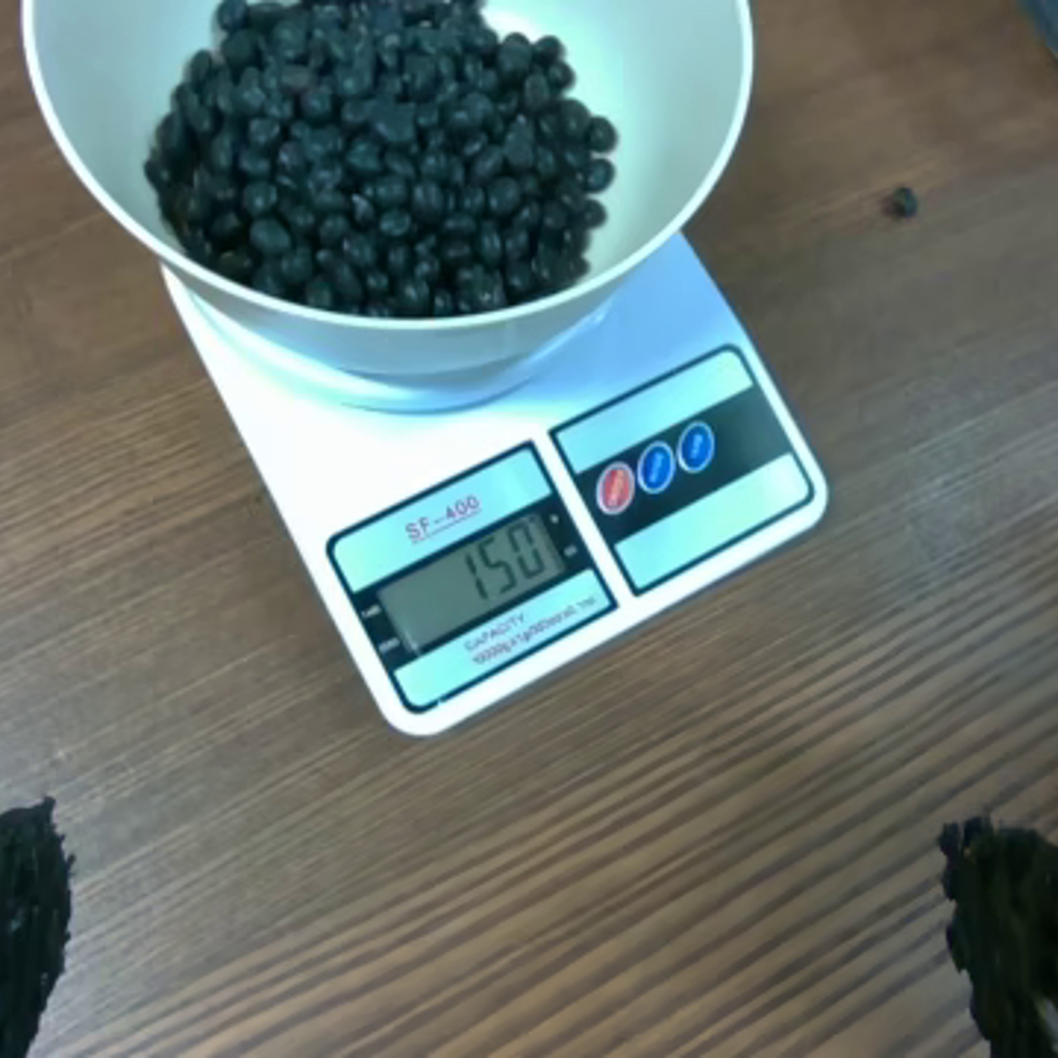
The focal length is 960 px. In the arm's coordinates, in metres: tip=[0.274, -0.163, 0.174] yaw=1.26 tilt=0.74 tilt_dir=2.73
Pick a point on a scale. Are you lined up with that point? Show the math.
Scale: pixel (518, 501)
Going straight down, the gripper lands at: (467, 827)
Offset right in the picture ~ 0.012 m
Offset up in the picture ~ 0.091 m
Picture right, in the arm's axes = (cos(yaw), sin(yaw)) = (cos(1.26), sin(1.26)) = (0.306, 0.952)
Picture up, in the arm's axes = (-sin(yaw), cos(yaw)) = (-0.952, 0.306)
Move = offset right * picture right + offset up * picture up = 0.012 * (0.306, 0.952) + 0.091 * (-0.952, 0.306) = (-0.083, 0.039) m
New position = tip + move = (0.274, -0.163) + (-0.083, 0.039) = (0.191, -0.124) m
Distance to move = sqrt((-0.083)**2 + 0.039**2) = 0.092 m
Lined up (within 0.02 m)? 0.092 >= 0.02, so no
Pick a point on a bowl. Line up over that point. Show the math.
Bowl: pixel (656, 48)
Going straight down, the gripper lands at: (467, 827)
Offset right in the picture ~ 0.044 m
Offset up in the picture ~ 0.210 m
Picture right, in the arm's axes = (cos(yaw), sin(yaw)) = (cos(1.26), sin(1.26)) = (0.306, 0.952)
Picture up, in the arm's axes = (-sin(yaw), cos(yaw)) = (-0.952, 0.306)
Move = offset right * picture right + offset up * picture up = 0.044 * (0.306, 0.952) + 0.210 * (-0.952, 0.306) = (-0.186, 0.106) m
New position = tip + move = (0.274, -0.163) + (-0.186, 0.106) = (0.088, -0.057) m
Distance to move = sqrt((-0.186)**2 + 0.106**2) = 0.214 m
Lined up before the move (within 0.02 m)? 0.214 >= 0.02, so no
